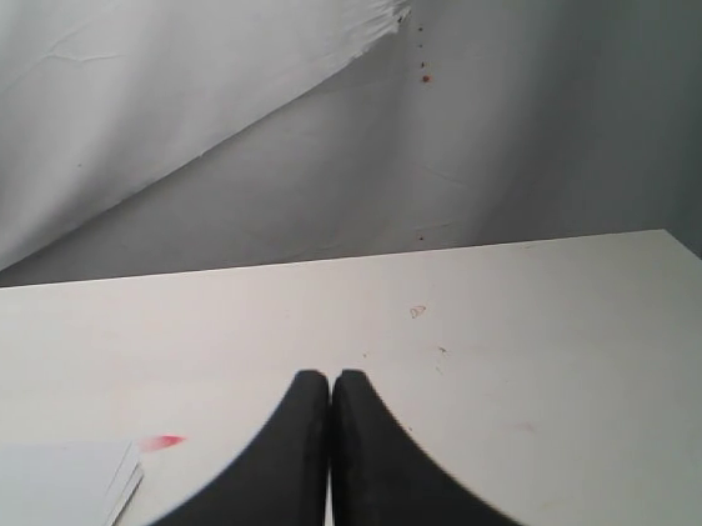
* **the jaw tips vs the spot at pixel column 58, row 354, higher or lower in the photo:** lower
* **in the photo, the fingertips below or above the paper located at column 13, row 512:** above
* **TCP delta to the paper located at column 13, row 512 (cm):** 19.6 to the left, 20.7 down, 22.1 forward
